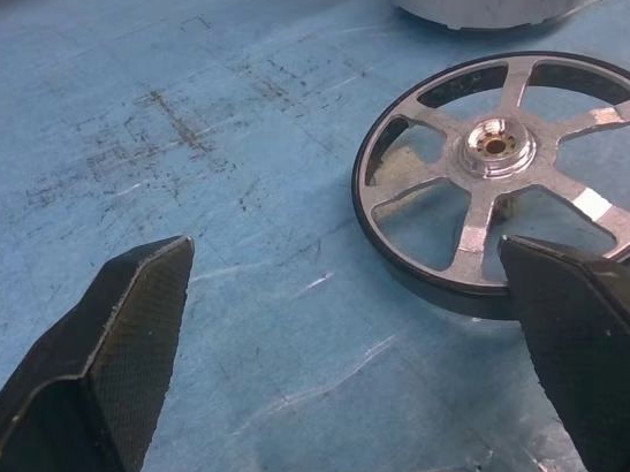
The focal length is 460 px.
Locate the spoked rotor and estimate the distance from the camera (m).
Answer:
(511, 169), 0.118 m

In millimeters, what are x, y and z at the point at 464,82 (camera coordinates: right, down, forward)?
(50, -52, 153)

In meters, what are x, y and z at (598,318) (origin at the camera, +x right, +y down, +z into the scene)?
(0.044, 0.013, 0.071)

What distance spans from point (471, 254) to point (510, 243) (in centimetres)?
1.5

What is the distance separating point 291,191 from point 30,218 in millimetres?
102

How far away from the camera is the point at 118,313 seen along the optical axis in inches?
2.65

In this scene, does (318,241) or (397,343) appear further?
(318,241)

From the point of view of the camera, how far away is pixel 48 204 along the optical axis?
172mm

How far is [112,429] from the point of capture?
6.4 centimetres

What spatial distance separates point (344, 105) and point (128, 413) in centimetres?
15.2

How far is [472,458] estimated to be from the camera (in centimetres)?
10.4

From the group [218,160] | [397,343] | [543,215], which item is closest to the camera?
[397,343]

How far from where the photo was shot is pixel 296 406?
0.115 metres

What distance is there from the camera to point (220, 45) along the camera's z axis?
9.19 inches

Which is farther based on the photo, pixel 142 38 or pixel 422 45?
pixel 142 38

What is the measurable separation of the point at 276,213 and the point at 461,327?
0.229ft

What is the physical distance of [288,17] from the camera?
244 millimetres

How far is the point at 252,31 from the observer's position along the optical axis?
239 millimetres
